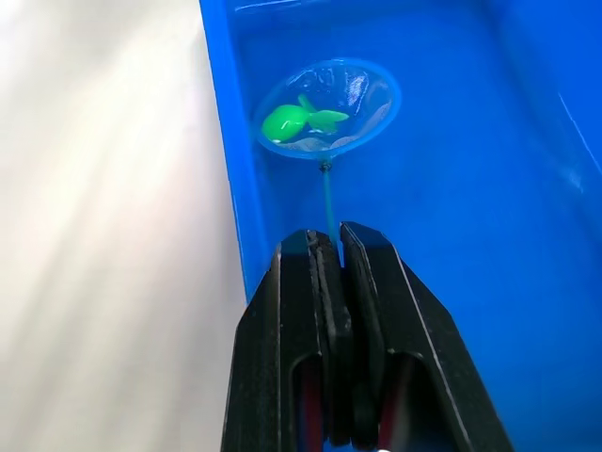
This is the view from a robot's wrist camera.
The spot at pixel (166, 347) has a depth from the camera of 7 inches.
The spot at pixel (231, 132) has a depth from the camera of 6 inches.
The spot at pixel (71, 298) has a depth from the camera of 7 inches.
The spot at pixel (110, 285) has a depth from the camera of 7 inches.
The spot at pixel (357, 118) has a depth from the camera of 7 inches.
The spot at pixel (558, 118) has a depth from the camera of 8 inches.
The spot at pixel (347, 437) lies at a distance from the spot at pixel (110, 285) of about 6 inches.
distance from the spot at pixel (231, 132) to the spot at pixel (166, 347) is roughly 4 inches
